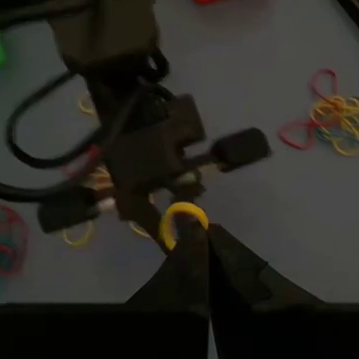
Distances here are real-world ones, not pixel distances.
### How distant is point [239, 48] from point [94, 57]?
13.3 inches

### How distant is point [43, 50] from point [101, 70]?
13.9 inches

### How distant is point [220, 76] from point [40, 254]?
12.6 inches

### how far away is point [94, 57] from the camera in this shot
7.2 inches

### At what distance from the camera does point [101, 70] appear?
7.7 inches

### Point [220, 76] is how far from the camera?
17.6 inches

